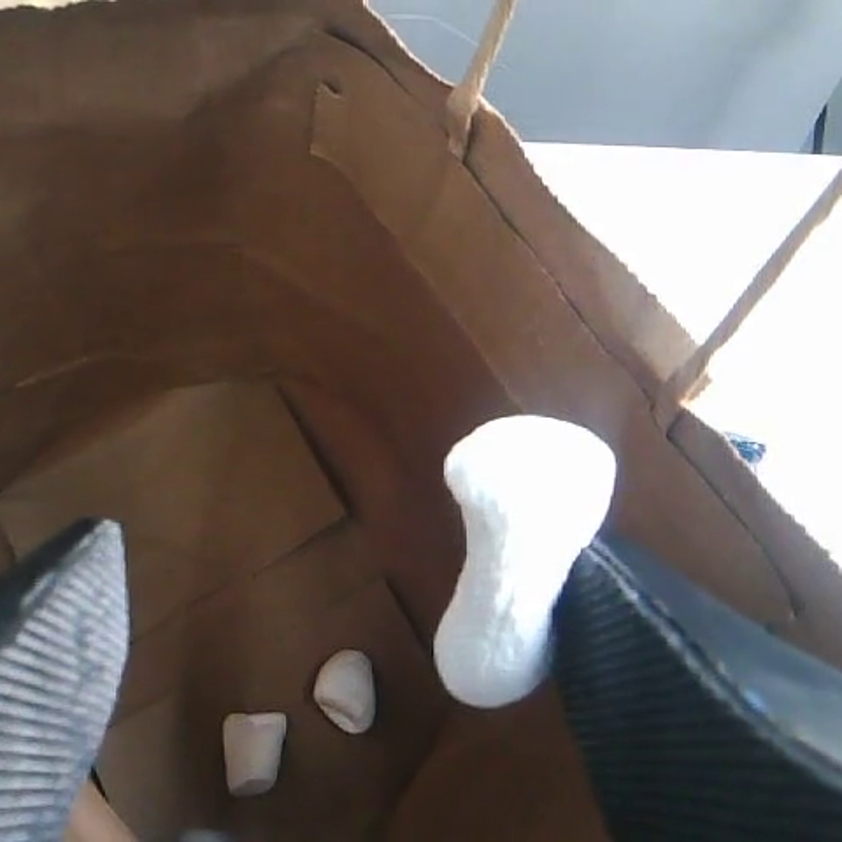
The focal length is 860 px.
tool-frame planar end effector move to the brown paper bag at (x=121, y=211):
6.4 centimetres left / 2.9 centimetres up
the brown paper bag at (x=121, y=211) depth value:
27.2 centimetres
